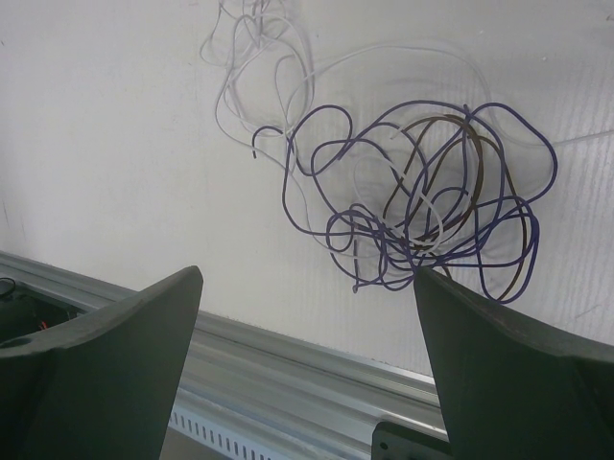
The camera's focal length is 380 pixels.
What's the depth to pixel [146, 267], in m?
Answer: 0.395
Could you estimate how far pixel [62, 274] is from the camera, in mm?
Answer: 484
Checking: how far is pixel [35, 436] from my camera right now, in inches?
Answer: 2.5
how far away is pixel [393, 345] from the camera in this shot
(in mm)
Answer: 275
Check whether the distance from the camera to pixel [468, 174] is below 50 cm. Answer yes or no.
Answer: Yes
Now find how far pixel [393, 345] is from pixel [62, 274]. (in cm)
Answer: 43.8
